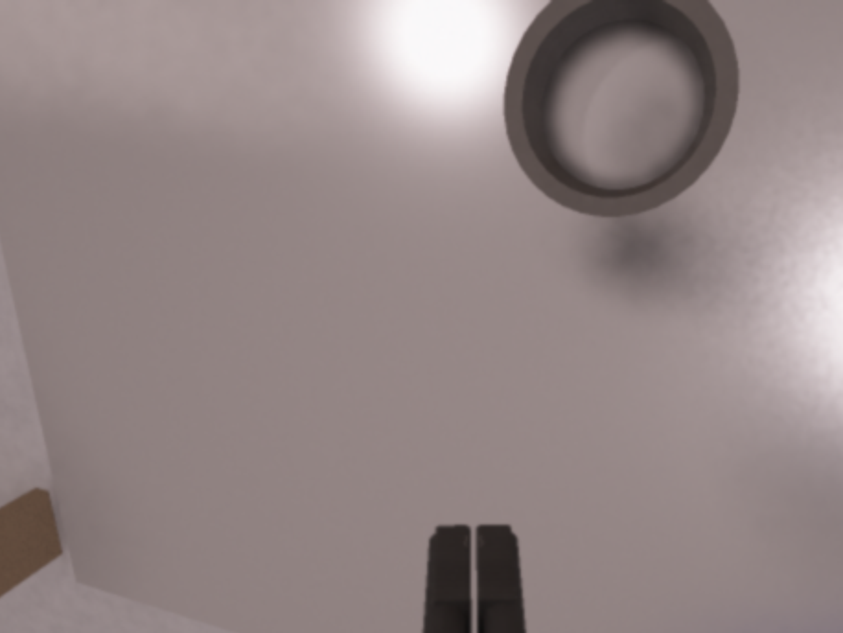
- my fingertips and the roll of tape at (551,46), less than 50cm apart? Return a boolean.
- True
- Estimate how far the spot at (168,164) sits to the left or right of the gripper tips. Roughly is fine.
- 19cm left.
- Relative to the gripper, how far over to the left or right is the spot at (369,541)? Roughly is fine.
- 7cm left.
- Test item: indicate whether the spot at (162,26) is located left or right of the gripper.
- Left.
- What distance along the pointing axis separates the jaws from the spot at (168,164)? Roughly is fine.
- 28cm.
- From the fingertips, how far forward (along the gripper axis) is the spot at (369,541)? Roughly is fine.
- 18cm.
